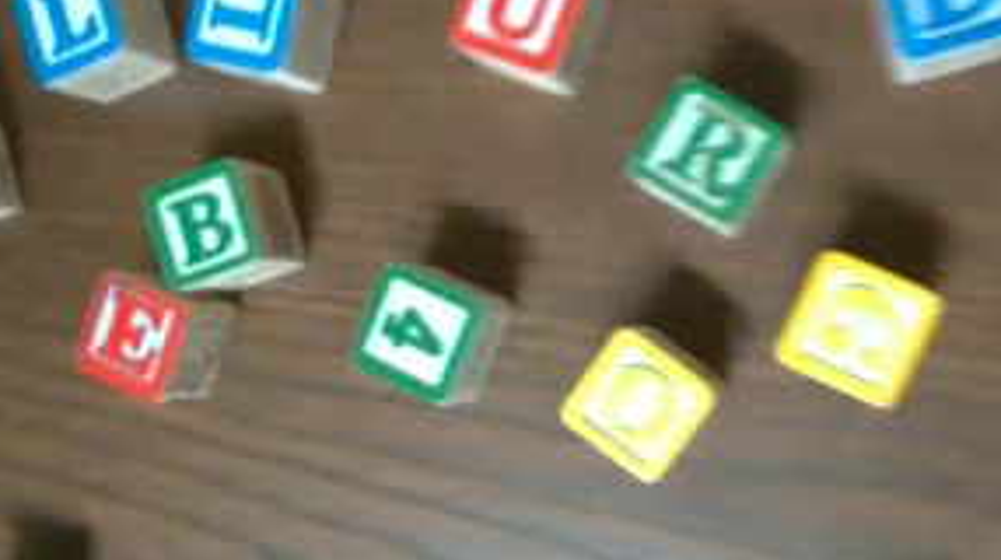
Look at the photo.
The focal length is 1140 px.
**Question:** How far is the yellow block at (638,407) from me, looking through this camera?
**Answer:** 288 millimetres.

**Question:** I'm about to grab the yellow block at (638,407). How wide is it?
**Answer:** 31 millimetres.

